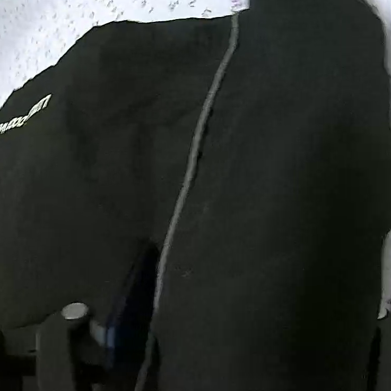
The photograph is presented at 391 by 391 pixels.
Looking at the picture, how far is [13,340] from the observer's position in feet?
0.24

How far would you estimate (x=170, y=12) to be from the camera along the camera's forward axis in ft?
1.02

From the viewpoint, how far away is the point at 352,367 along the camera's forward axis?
0.206ft

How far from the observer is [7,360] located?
2.66 inches

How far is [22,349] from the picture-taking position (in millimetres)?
71

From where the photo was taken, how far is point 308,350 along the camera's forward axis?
2.59 inches

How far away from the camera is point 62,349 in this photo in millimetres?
69

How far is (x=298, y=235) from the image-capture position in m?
0.08

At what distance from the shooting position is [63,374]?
60mm
